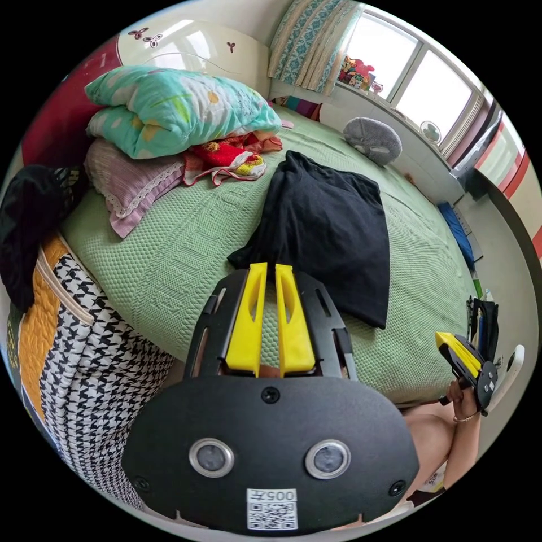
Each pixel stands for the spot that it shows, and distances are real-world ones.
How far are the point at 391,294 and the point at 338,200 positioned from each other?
0.774ft

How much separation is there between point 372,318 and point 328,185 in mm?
307

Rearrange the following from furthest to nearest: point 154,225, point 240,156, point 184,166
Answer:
point 240,156
point 184,166
point 154,225

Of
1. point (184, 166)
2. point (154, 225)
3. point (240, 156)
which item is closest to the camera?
point (154, 225)

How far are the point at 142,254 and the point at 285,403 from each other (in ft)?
0.828

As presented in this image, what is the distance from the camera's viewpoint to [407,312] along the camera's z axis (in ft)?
0.936

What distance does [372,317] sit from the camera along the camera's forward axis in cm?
23.5

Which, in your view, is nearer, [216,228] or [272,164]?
[216,228]

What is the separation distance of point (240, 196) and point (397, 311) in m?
0.404

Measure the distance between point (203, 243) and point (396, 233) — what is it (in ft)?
1.660

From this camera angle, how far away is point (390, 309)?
0.901ft

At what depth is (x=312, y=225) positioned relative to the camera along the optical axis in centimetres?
23.7

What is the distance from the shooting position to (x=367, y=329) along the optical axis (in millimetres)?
248

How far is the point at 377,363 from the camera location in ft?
0.738

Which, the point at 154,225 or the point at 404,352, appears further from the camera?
the point at 404,352

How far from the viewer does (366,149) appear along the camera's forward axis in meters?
0.767

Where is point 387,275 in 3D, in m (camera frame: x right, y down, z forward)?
(0.229, 0.002, 0.272)

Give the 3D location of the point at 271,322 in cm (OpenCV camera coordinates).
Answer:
(-0.3, 6.5, 21.0)

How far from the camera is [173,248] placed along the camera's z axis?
0.671 ft

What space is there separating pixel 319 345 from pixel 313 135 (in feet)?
3.273

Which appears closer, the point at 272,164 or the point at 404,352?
the point at 404,352

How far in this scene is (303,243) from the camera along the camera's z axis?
0.755 feet

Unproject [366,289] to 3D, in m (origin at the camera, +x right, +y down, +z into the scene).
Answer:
(0.157, 0.025, 0.242)
